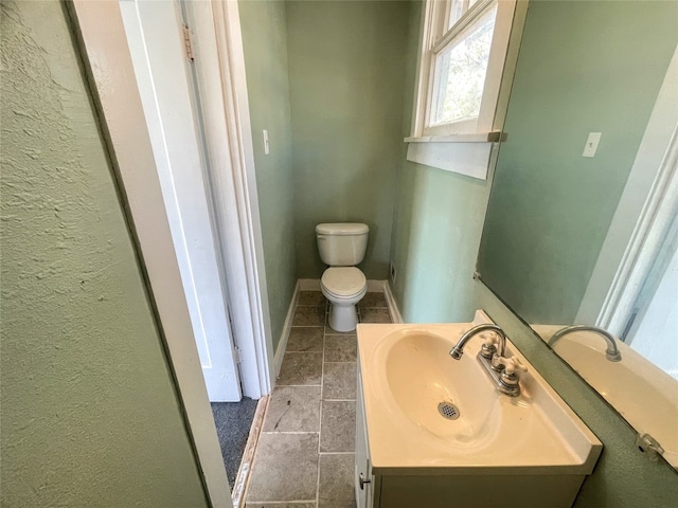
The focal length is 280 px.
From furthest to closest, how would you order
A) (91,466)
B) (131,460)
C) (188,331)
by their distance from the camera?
(188,331), (131,460), (91,466)

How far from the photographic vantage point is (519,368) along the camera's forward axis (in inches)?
27.0

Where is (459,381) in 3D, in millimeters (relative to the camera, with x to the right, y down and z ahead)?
(365, 387, 836)

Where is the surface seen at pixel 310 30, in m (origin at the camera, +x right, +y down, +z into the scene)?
(-0.20, -1.60, 1.97)

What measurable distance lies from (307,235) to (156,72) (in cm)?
163

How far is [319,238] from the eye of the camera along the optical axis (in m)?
2.31

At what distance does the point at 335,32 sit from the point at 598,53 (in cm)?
192

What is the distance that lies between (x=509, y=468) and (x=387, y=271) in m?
2.13

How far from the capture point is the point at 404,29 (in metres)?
1.98

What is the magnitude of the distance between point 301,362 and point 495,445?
4.68ft

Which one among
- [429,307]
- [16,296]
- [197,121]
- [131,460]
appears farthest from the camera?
[429,307]

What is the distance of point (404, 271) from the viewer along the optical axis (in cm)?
200

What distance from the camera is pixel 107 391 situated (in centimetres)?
41

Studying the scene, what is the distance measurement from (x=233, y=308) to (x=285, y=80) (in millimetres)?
1609

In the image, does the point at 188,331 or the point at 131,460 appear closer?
the point at 131,460

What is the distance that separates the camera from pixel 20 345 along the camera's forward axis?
30 centimetres

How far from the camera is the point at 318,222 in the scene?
2.45 m

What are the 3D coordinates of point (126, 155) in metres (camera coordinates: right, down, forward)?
(-0.34, -0.16, 0.44)

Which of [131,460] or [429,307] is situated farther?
[429,307]

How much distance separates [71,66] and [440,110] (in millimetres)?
1591

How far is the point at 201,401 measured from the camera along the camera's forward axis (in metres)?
0.70

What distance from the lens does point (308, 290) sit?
271 centimetres

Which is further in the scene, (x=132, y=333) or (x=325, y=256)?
(x=325, y=256)
